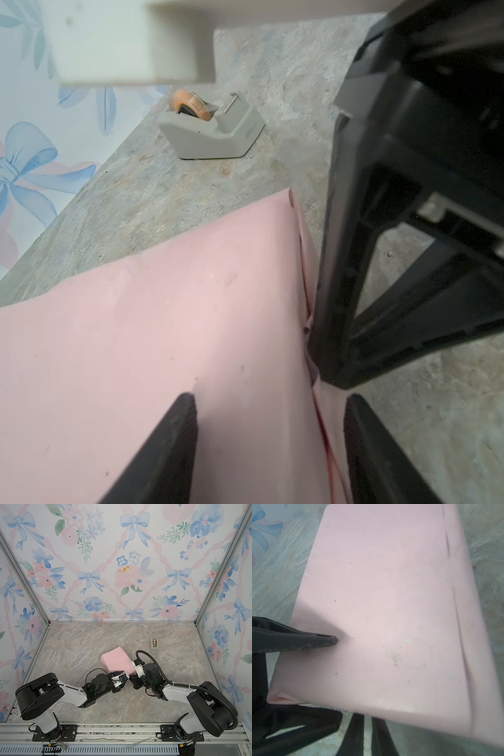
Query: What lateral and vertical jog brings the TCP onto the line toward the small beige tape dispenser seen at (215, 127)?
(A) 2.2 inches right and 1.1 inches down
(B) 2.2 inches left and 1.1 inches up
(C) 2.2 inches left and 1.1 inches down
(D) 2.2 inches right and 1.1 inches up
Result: B
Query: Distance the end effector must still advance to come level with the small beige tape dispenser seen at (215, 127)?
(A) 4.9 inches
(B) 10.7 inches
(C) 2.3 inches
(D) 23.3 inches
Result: B
